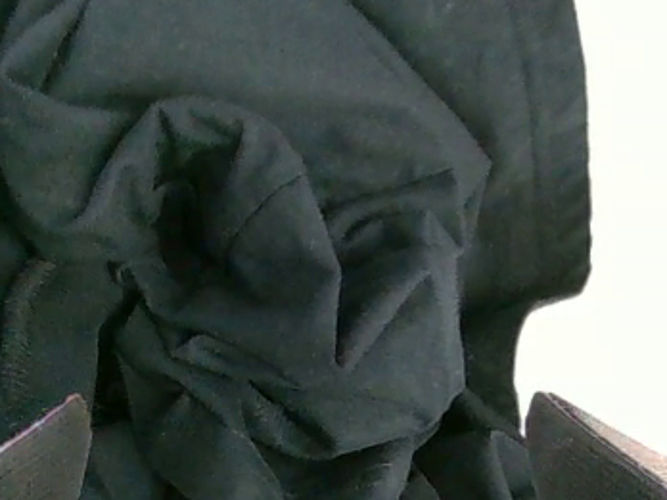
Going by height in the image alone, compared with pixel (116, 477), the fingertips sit higher.
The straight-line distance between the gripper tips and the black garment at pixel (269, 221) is 2.4in.
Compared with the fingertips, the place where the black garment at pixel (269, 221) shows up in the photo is higher.
